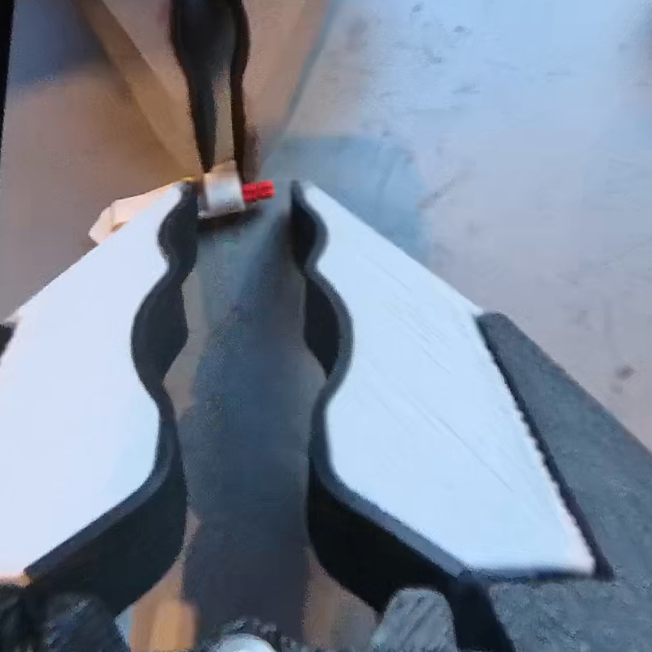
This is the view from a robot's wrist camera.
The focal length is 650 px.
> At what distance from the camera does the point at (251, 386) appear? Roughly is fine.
0.15 m
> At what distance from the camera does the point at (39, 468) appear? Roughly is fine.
0.07 m
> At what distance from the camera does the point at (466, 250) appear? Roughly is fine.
0.15 m
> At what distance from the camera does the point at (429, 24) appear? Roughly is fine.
0.16 m
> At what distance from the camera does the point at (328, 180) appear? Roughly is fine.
0.16 m
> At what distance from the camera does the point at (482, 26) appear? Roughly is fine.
0.16 m
